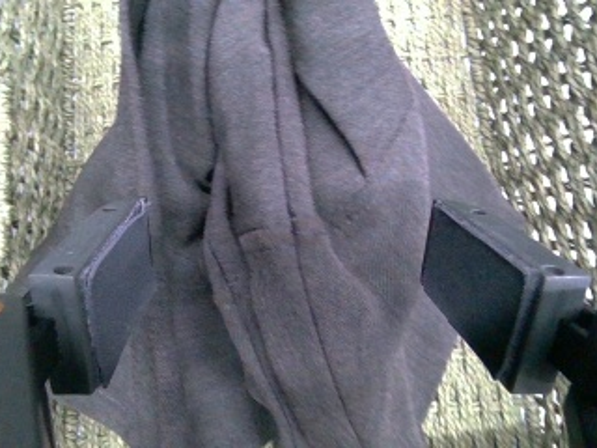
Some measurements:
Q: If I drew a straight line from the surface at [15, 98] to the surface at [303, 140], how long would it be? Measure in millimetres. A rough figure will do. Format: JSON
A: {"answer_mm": 141}
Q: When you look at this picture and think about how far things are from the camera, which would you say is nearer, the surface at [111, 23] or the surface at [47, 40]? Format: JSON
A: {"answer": "surface at [47, 40]"}
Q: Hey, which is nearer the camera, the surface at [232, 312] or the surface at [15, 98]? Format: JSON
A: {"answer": "surface at [232, 312]"}
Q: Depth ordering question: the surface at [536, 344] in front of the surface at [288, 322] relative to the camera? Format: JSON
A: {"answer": true}
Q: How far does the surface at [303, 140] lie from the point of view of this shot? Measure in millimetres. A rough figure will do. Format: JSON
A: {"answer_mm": 113}
